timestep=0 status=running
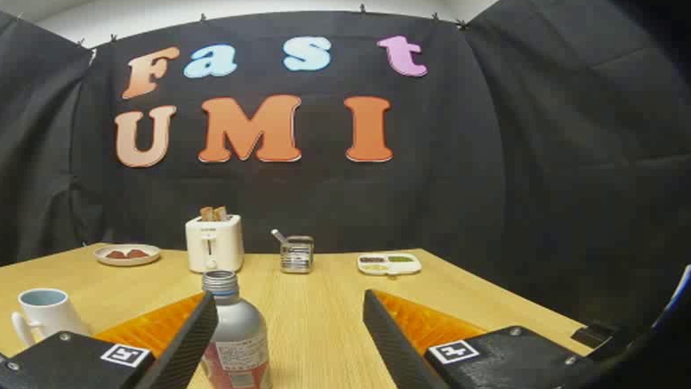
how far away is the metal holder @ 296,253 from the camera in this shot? Seen from the camera, the metal holder @ 296,253 lies at a depth of 27.9 inches.
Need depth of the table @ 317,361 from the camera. The table @ 317,361 appears at a camera distance of 12.6 inches.
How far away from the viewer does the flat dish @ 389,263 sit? The distance from the camera to the flat dish @ 389,263 is 29.7 inches.
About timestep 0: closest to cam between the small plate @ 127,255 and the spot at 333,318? Measured from the camera, the closer of the small plate @ 127,255 and the spot at 333,318 is the spot at 333,318.
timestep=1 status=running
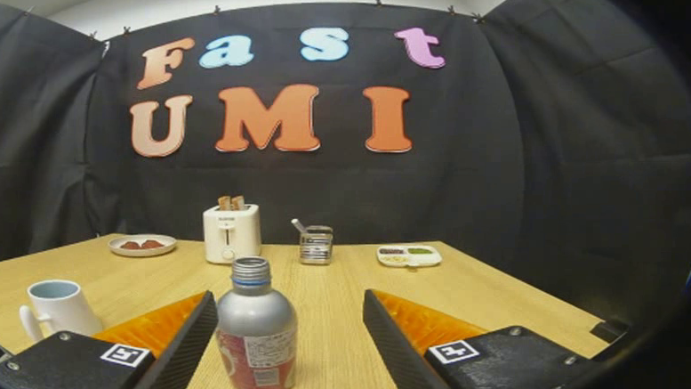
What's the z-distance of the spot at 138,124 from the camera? In this image, the depth of the spot at 138,124 is roughly 36.6 inches.
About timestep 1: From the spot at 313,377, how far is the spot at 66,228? Measured point to point, the spot at 313,377 and the spot at 66,228 are 50.1 inches apart.
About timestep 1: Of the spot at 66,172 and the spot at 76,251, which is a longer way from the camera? Between the spot at 66,172 and the spot at 76,251, the object deeper in the scene is the spot at 66,172.
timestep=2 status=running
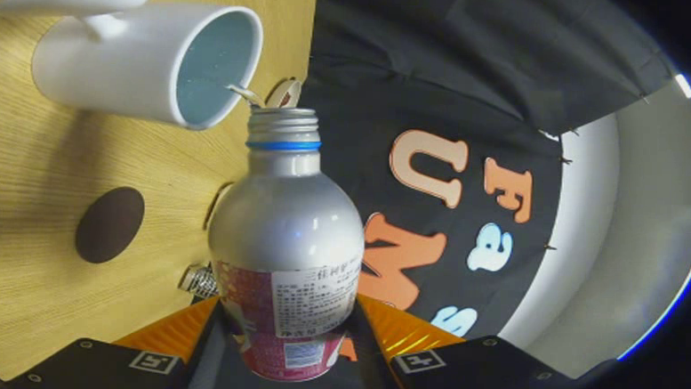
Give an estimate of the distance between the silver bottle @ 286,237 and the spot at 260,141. From the silver bottle @ 286,237 to the spot at 260,141 it is 1.5 inches.
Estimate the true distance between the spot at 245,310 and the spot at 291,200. distance from the spot at 245,310 to the spot at 291,200 is roughly 2.1 inches
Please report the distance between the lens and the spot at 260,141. In camera coordinates, the spot at 260,141 has a depth of 3.7 inches.
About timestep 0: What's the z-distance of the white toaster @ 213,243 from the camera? Relative to the camera, the white toaster @ 213,243 sits at a depth of 26.4 inches.
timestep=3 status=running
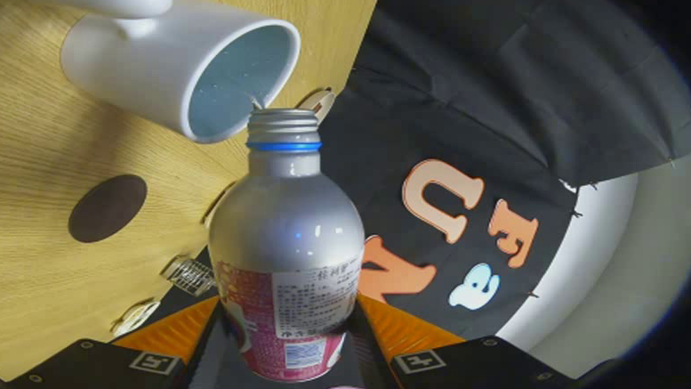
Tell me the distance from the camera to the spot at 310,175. The picture puts the spot at 310,175 at a depth of 4.3 inches.
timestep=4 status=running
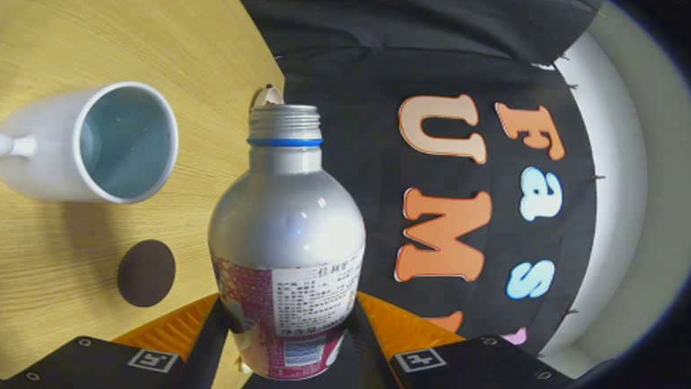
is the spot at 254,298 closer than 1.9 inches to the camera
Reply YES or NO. NO
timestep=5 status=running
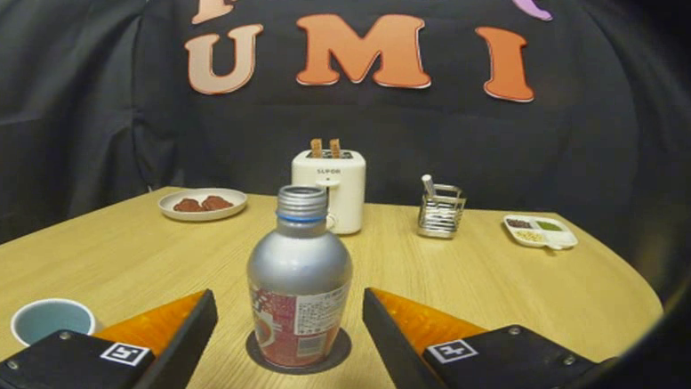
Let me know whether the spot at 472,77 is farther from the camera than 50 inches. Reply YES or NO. NO
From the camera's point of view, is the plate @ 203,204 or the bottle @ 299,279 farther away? For the bottle @ 299,279 versus the plate @ 203,204, the deeper object is the plate.
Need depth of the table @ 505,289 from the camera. The z-distance from the camera to the table @ 505,289 is 13.9 inches.
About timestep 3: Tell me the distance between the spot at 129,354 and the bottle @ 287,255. The 3D distance between the spot at 129,354 and the bottle @ 287,255 comes to 2.8 inches.
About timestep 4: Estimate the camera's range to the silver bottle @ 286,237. From where the picture was taken, the silver bottle @ 286,237 is about 3.7 inches away.
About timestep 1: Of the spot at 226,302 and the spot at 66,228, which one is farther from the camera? Depth comparison of the spot at 66,228 and the spot at 226,302: the farther is the spot at 66,228.
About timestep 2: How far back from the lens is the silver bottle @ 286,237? From where the picture was taken, the silver bottle @ 286,237 is about 3.6 inches away.
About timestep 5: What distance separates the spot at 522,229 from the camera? Seen from the camera, the spot at 522,229 lies at a depth of 21.3 inches.
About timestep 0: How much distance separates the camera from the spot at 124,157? The distance between the lens and the spot at 124,157 is 35.7 inches.
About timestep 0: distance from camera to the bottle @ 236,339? Seen from the camera, the bottle @ 236,339 lies at a depth of 7.9 inches.
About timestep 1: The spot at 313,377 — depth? Seen from the camera, the spot at 313,377 lies at a depth of 10.3 inches.
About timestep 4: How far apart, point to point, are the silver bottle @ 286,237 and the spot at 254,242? The distance of the silver bottle @ 286,237 from the spot at 254,242 is about 0.4 inches.
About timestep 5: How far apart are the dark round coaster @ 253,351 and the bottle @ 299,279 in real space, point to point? The distance from the dark round coaster @ 253,351 to the bottle @ 299,279 is 5.7 inches.
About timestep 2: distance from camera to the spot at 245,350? The z-distance from the camera to the spot at 245,350 is 4.5 inches.
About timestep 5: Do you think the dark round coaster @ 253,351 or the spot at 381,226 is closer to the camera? In the depth comparison of the dark round coaster @ 253,351 and the spot at 381,226, the closer one is the dark round coaster @ 253,351.
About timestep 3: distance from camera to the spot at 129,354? Relative to the camera, the spot at 129,354 sits at a depth of 2.3 inches.
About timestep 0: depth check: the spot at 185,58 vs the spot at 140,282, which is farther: Between the spot at 185,58 and the spot at 140,282, the one lying at greater depth is the spot at 185,58.
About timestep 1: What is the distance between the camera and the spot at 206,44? The picture puts the spot at 206,44 at a depth of 36.8 inches.
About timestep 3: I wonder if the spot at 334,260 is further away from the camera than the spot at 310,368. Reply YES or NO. NO
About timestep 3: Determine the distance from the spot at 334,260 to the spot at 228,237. The spot at 334,260 and the spot at 228,237 are 1.6 inches apart.
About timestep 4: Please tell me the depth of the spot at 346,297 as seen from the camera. The spot at 346,297 sits 4.6 inches from the camera.
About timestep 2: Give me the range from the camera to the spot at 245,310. The spot at 245,310 appears at a camera distance of 3.9 inches.
